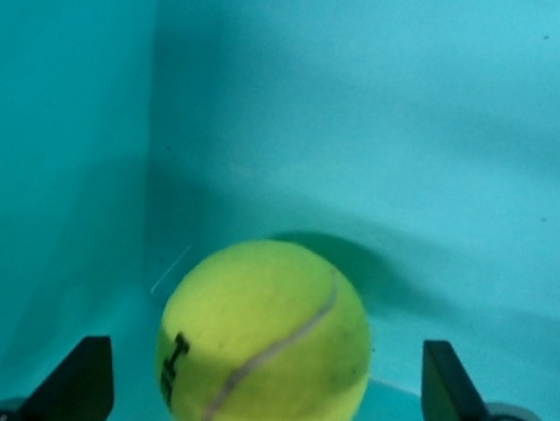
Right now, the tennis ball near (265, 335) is 2.1 centimetres from the gripper tips.
